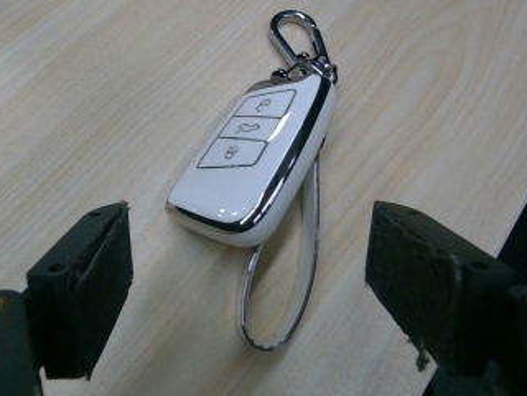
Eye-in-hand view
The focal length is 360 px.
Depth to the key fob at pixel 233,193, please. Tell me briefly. Somewhere near 112 mm.
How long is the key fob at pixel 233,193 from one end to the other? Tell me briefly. It's about 64 mm long.
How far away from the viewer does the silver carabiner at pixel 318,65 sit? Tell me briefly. 152 mm or so.
